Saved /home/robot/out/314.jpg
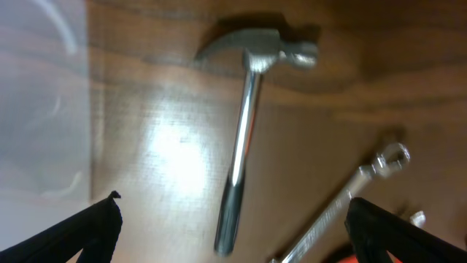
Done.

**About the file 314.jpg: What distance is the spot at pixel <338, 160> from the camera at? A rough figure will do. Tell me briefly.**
I'd estimate 172 mm.

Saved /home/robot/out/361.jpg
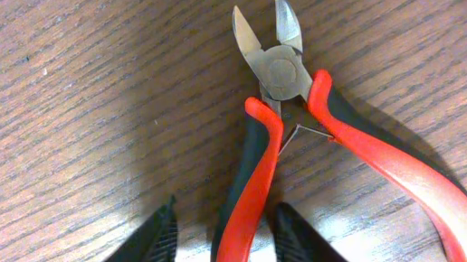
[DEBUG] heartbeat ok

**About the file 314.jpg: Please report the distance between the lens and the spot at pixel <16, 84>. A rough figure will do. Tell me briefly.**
Maybe 148 mm.

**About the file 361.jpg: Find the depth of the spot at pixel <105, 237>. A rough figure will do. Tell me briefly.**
About 103 mm.

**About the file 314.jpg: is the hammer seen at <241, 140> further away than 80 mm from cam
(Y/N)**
Y.

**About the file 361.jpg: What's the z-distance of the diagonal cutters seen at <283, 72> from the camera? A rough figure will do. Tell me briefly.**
Roughly 83 mm from the viewpoint.

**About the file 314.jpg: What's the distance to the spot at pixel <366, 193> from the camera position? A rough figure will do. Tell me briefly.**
Depth: 185 mm.

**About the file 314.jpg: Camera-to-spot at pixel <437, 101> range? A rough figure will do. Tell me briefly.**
151 mm, roughly.

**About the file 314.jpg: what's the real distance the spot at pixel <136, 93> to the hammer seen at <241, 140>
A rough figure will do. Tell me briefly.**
Best guess: 76 mm.

